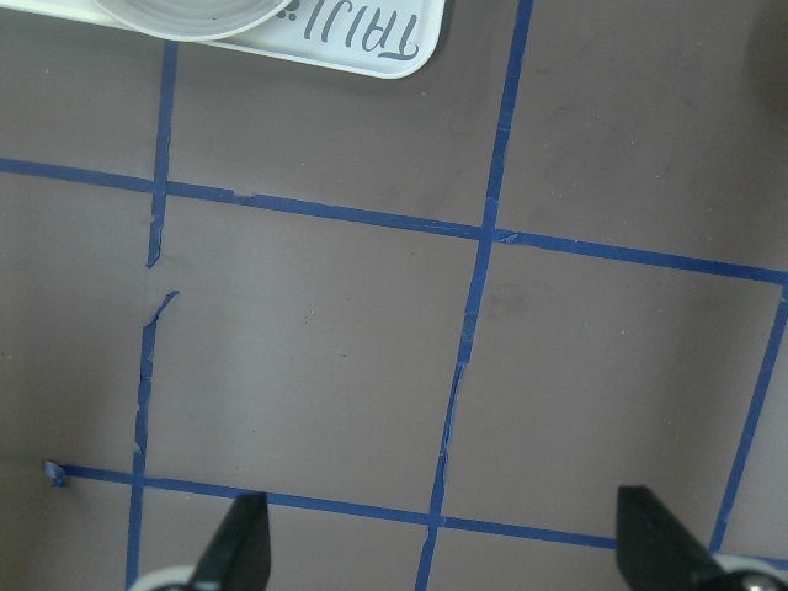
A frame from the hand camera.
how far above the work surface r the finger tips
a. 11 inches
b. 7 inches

a

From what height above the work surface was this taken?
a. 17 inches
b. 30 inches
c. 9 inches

a

